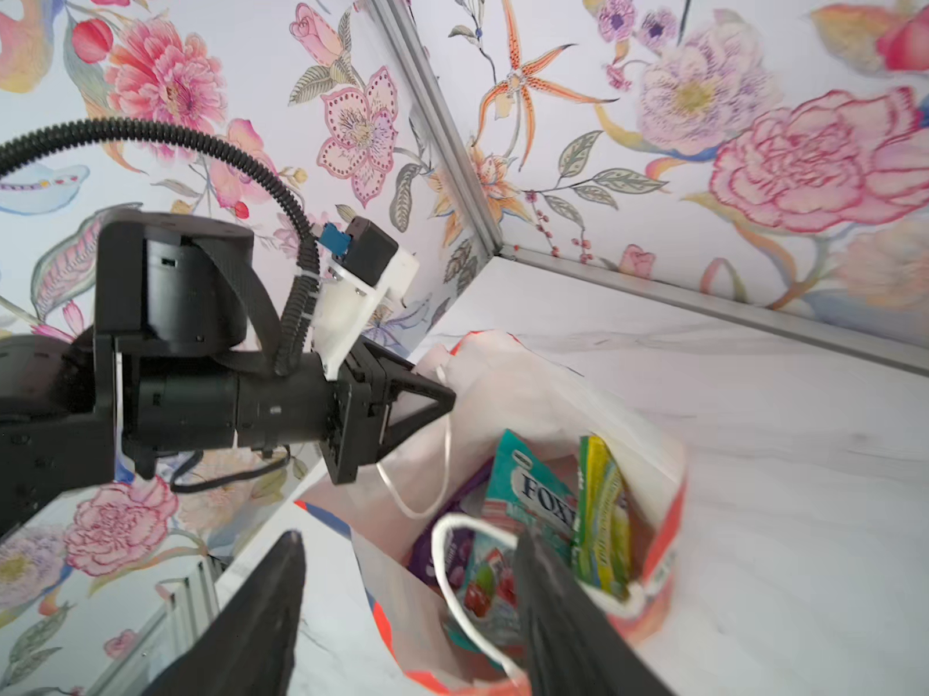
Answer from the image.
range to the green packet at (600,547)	27.6 centimetres.
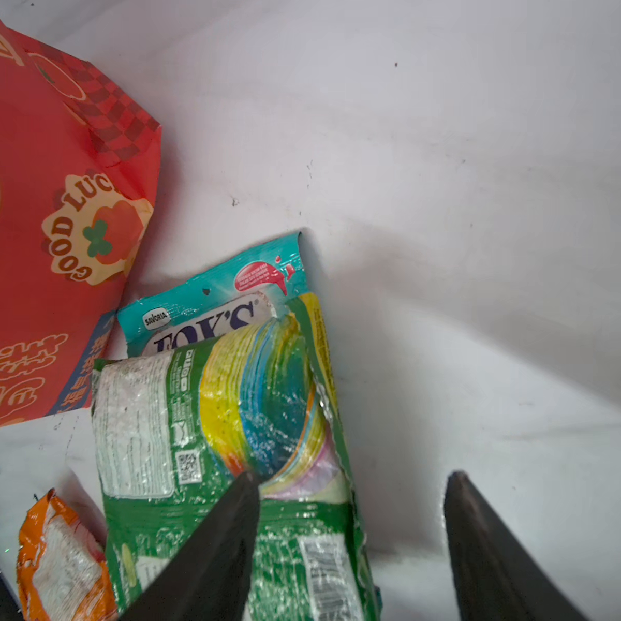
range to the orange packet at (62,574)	25.4 centimetres.
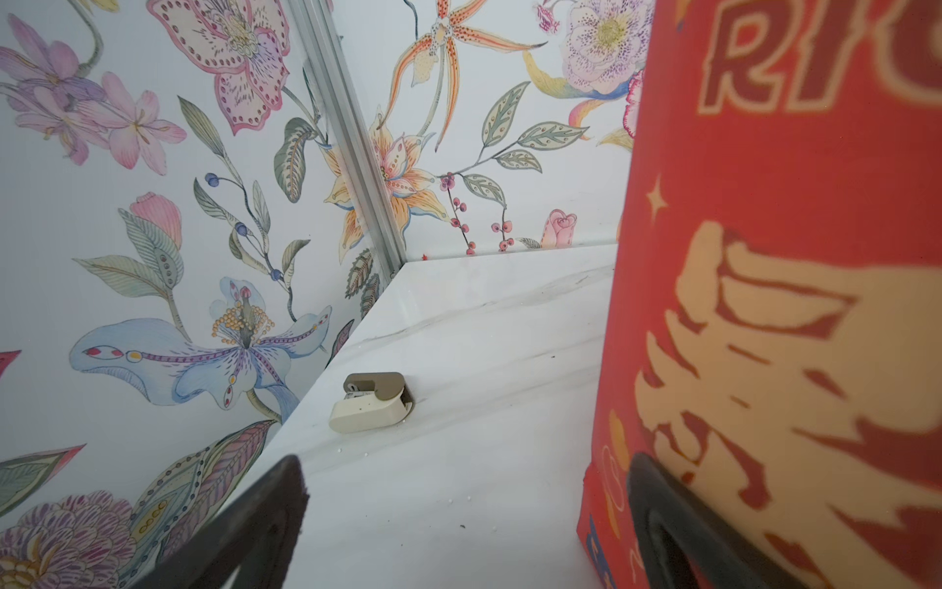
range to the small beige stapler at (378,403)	26.3 centimetres.
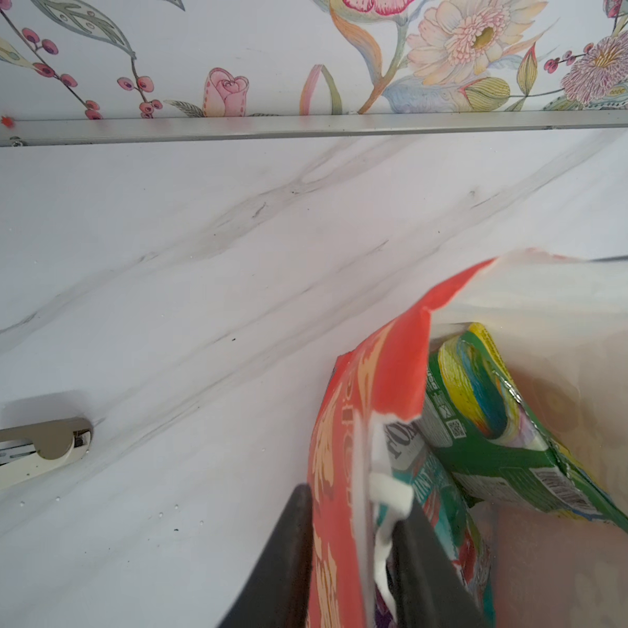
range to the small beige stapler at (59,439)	26.2 centimetres.
